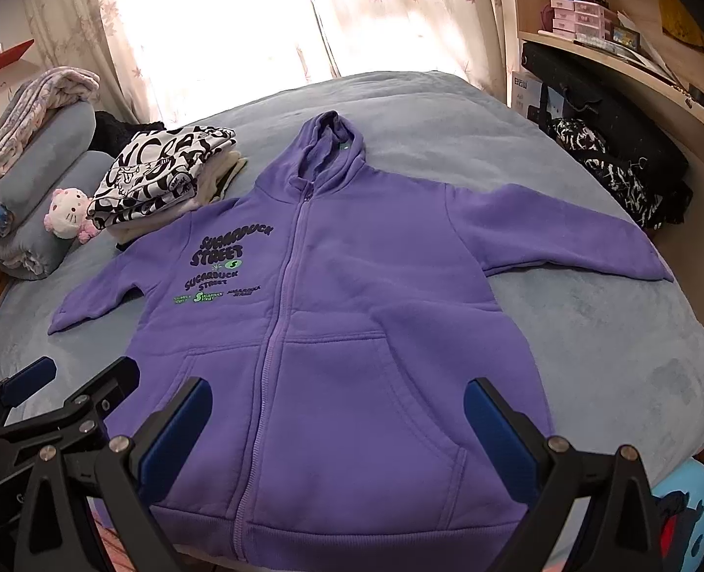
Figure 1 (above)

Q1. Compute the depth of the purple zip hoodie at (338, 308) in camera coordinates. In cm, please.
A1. 32.9 centimetres.

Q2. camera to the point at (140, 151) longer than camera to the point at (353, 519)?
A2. Yes.

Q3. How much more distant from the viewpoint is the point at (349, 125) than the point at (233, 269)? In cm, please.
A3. 19.1 centimetres.

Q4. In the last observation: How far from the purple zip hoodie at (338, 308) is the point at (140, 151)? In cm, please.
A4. 60.0 centimetres.

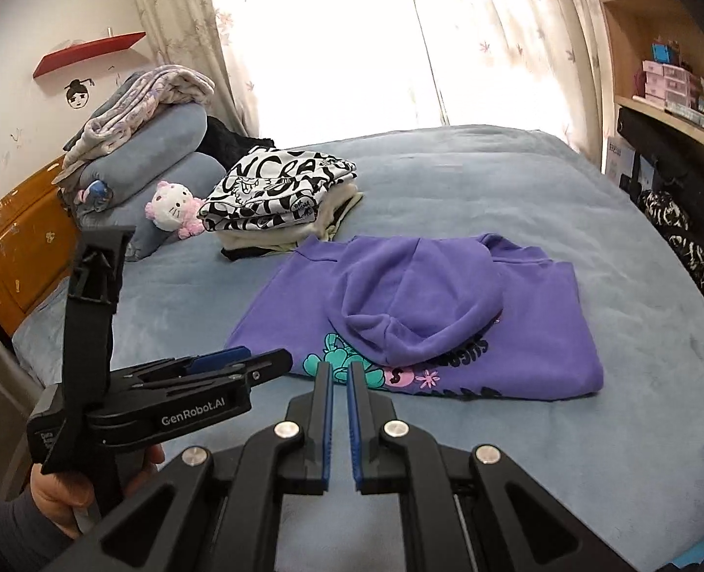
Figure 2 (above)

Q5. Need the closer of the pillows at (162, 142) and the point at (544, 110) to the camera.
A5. The pillows at (162, 142).

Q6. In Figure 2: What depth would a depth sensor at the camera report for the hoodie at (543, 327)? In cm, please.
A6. 33.0 centimetres.

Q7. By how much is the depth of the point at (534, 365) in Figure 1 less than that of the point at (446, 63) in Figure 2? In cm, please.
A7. 79.3 centimetres.

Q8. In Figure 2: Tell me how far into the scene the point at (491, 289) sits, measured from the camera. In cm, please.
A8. 34.9 centimetres.

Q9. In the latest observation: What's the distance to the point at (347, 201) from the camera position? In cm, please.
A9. 72.6 centimetres.

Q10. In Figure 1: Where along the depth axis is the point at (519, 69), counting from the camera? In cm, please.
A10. 90.6 centimetres.

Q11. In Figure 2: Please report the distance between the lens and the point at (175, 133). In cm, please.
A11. 88.0 centimetres.

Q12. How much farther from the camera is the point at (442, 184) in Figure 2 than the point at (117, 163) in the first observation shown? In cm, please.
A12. 24.1 centimetres.

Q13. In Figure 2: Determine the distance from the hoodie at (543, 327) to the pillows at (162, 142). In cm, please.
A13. 121.1 centimetres.

